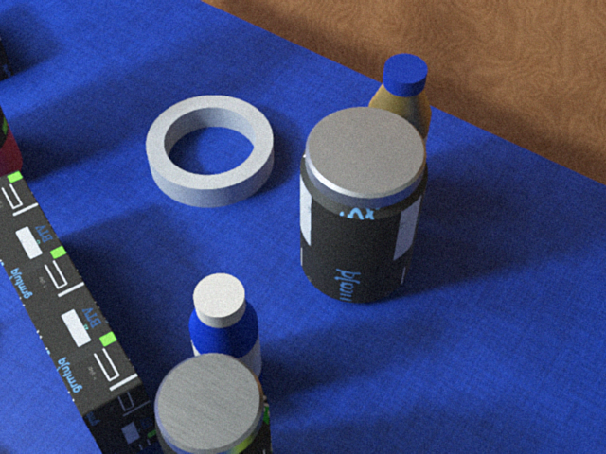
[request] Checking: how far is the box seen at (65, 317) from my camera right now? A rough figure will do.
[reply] 19 inches
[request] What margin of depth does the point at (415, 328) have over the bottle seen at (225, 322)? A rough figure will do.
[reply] 5 inches
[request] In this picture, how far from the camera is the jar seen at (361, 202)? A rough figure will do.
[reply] 20 inches
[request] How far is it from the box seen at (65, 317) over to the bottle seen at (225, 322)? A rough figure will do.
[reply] 4 inches
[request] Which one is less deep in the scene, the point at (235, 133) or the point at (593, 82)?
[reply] the point at (235, 133)
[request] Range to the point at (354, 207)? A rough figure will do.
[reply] 20 inches
